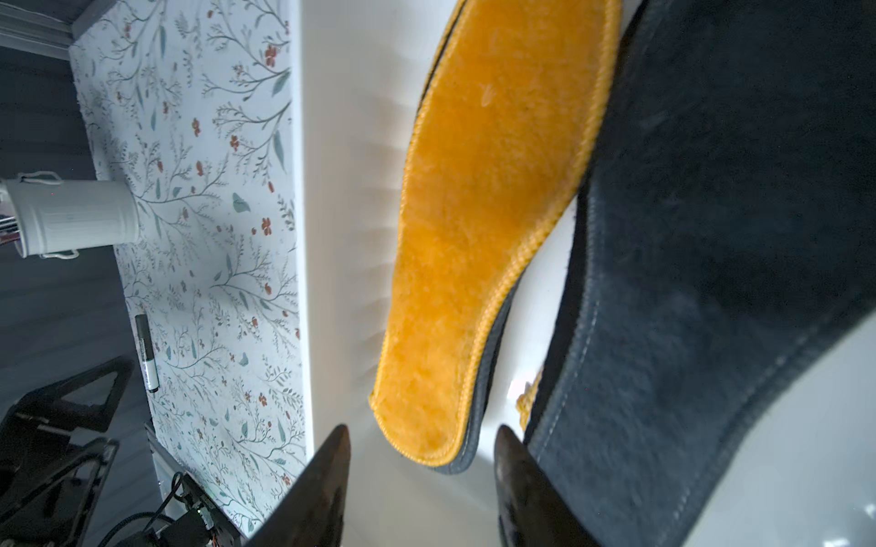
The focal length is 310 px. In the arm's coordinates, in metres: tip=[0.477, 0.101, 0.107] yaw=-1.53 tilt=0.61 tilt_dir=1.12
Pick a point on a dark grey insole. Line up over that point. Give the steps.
Dark grey insole: pixel (711, 236)
Where the gripper would land: (512, 338)
Offset right in the picture ≈ 0.068 m
Offset up in the picture ≈ 0.059 m
Picture right, in the arm's axes = (cos(yaw), sin(yaw)) = (cos(-1.53), sin(-1.53)) = (0.041, -0.999)
Picture up, in the arm's axes = (-sin(yaw), cos(yaw)) = (0.999, 0.041)
Move = offset right · picture right + offset up · picture up = 0.068 · (0.041, -0.999) + 0.059 · (0.999, 0.041) = (0.062, -0.066) m
Goal = tip + move = (0.477, 0.101) + (0.062, -0.066) = (0.539, 0.035) m
Length of the move = √(0.062² + (-0.066)²) = 0.091 m
Lined up before the move (within 0.02 m)? 0.091 ≥ 0.02, so no
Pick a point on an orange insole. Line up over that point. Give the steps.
Orange insole: pixel (483, 213)
Where the gripper would land: (512, 338)
Offset right in the picture ≈ -0.005 m
Offset up in the picture ≈ 0.065 m
Picture right, in the arm's axes = (cos(yaw), sin(yaw)) = (cos(-1.53), sin(-1.53)) = (0.041, -0.999)
Picture up, in the arm's axes = (-sin(yaw), cos(yaw)) = (0.999, 0.041)
Move = offset right · picture right + offset up · picture up = -0.005 · (0.041, -0.999) + 0.065 · (0.999, 0.041) = (0.065, 0.008) m
Goal = tip + move = (0.477, 0.101) + (0.065, 0.008) = (0.542, 0.109) m
Length of the move = √(0.065² + 0.008²) = 0.065 m
Lined up before the move (within 0.02 m)? 0.065 ≥ 0.02, so no
